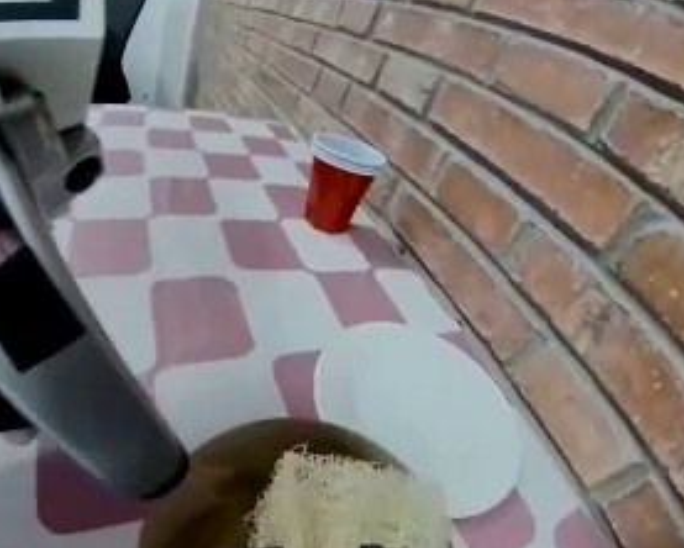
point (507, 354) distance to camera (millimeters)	309
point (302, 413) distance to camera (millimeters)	217
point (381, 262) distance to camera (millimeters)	405
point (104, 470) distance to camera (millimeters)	83
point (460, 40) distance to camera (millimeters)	371
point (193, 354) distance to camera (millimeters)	226
